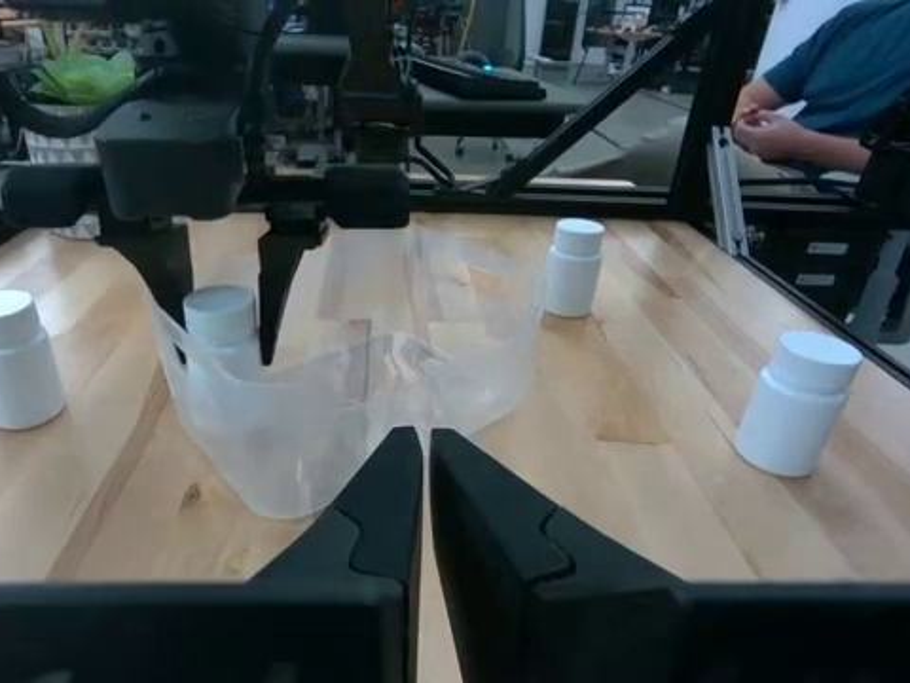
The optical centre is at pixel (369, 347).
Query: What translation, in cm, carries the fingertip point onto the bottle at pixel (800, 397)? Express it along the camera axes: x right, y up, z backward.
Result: (21.1, -0.6, -20.2)
